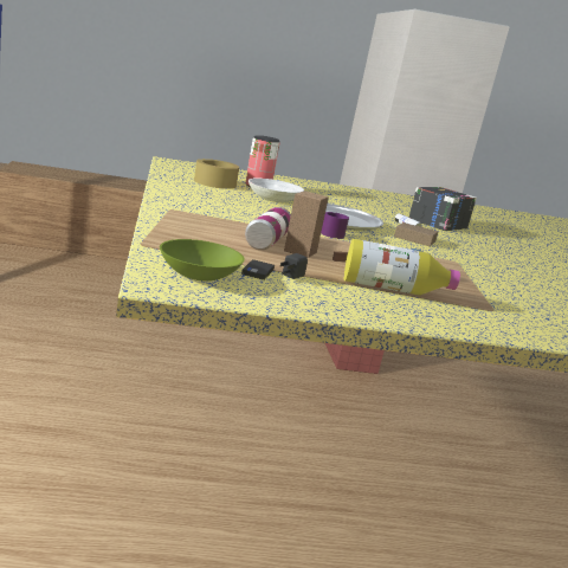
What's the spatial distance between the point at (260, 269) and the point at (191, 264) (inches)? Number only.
6
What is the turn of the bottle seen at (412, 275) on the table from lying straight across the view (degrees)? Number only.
3
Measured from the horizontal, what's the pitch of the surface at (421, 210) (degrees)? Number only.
90
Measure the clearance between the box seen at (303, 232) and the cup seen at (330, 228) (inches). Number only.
5
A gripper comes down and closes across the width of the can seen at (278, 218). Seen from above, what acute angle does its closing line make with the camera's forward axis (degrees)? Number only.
76
